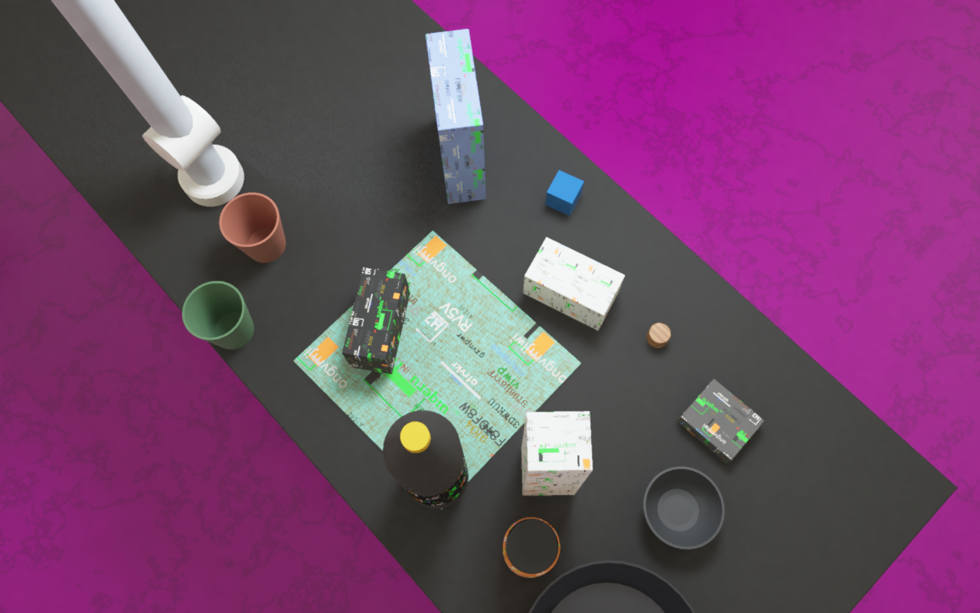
Checking: how far is the box at (x=458, y=114) from my camera right now? Answer in mm. Roughly is fine.
=> 1082 millimetres
Judging from the image, how far is the surface at (x=376, y=272) from the cube at (x=564, y=192)? Answer in mm. Roughly is fine.
=> 311 millimetres
In this picture, how far from the camera is the surface at (x=282, y=178)? Answer in mm. Roughly is fine.
=> 1297 millimetres
I'm checking: the cylinder at (x=658, y=335) further than 3000 millimetres from the camera?
=> no
At what distance from the camera does the cube at (x=564, y=192) appear? Answer in mm. Roughly is fine.
=> 1235 millimetres
Is the surface at (x=393, y=309) less than 700 millimetres out from the lens?
=> no
Any idea how far the box at (x=458, y=114) is from the cylinder at (x=658, y=335)? Answer in mm. Roughly is fine.
=> 423 millimetres
How far is the surface at (x=662, y=82) away from the surface at (x=733, y=415)? Answer in mm. Roughly is fine.
=> 1215 millimetres
